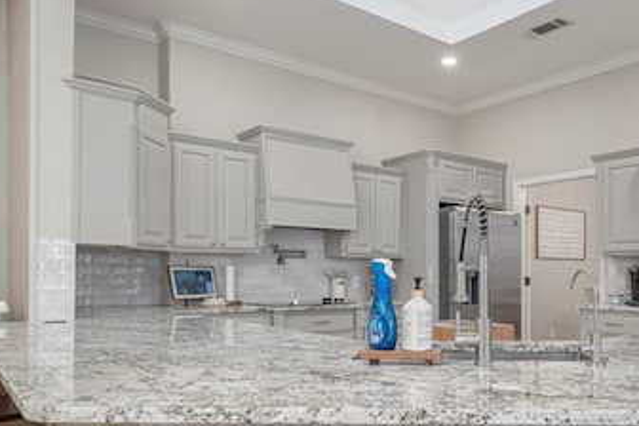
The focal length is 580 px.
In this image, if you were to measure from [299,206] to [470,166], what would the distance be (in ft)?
5.97

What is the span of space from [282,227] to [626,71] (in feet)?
10.7

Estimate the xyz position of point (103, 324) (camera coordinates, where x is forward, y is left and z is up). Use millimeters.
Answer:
(2973, 1002, -544)

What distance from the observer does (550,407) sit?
0.92 meters

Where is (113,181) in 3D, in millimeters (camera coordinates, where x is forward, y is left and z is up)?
(3669, 1152, 162)

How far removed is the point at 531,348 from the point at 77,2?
4065mm

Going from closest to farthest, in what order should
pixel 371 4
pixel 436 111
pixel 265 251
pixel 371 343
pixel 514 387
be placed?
1. pixel 514 387
2. pixel 371 343
3. pixel 371 4
4. pixel 265 251
5. pixel 436 111

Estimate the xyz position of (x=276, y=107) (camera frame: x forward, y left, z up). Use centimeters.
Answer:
(540, 33, 91)

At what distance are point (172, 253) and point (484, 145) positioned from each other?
3.41 metres

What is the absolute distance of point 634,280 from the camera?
446cm

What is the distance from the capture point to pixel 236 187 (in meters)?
4.82

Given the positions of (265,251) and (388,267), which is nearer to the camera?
(388,267)

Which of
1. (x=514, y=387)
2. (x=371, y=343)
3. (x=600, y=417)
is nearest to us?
(x=600, y=417)

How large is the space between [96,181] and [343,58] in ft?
8.39

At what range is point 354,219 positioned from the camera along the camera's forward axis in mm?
5272

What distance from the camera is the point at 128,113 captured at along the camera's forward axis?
3.77 m

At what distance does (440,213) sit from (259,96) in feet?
6.30

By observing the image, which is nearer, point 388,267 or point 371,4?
point 388,267

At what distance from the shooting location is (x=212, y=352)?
5.73 ft

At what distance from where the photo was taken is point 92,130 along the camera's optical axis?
359 centimetres

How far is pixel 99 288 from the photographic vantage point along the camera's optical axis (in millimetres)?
4486

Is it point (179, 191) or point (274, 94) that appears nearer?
point (179, 191)

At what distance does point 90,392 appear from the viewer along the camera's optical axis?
1.18 meters
